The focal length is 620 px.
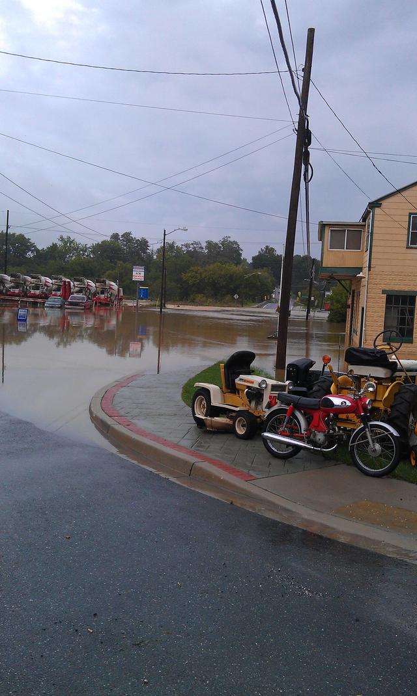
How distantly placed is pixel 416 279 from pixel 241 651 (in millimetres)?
22827

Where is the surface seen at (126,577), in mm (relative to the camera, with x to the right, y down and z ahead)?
(-590, 1656, 4480)

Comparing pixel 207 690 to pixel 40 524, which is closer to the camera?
pixel 207 690

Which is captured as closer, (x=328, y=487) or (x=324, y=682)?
(x=324, y=682)

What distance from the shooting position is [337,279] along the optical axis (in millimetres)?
30328

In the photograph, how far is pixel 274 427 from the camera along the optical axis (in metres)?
8.14

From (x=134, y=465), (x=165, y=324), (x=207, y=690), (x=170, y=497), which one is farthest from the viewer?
(x=165, y=324)

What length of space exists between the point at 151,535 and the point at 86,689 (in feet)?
7.05

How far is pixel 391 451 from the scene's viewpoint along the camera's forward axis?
7.14 meters

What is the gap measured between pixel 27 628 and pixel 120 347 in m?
19.5

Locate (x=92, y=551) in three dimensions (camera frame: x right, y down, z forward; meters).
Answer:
(-0.91, 1.61, 4.91)

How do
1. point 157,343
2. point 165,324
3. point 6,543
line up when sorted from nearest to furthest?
point 6,543 → point 157,343 → point 165,324

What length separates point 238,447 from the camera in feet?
27.8

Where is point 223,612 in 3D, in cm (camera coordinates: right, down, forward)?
(10, 172, 404)

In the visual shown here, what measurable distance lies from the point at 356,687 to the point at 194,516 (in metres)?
2.78

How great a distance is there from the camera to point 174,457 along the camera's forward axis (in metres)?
7.77

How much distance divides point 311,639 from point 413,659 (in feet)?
1.92

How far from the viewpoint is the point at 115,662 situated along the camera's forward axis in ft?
11.2

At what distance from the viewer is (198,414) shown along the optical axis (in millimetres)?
9680

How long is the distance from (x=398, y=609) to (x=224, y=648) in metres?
1.36

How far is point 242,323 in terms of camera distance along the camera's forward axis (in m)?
47.6

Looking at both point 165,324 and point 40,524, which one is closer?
point 40,524

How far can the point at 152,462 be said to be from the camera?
26.2 feet
